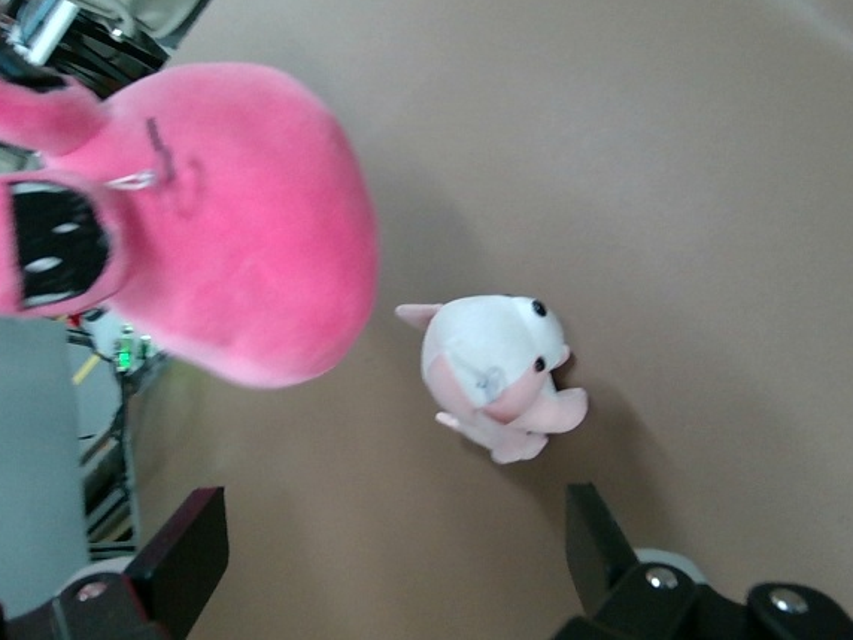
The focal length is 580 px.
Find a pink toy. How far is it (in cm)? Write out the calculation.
Position in the image: (492, 349)
Edge pixels: (433, 394), (564, 344)
Apparent size = sqrt((564 - 433)^2 + (394 - 344)^2) = 140 px
Real size ≈ 10.8 cm
Depth = focal length * real size / apparent size = 580 * 10.8 / 140 = 44.7 cm
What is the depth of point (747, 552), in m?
0.425
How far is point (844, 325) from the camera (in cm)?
42.8
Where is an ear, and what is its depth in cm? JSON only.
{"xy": [416, 315], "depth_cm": 48.7}
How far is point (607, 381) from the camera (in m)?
0.522
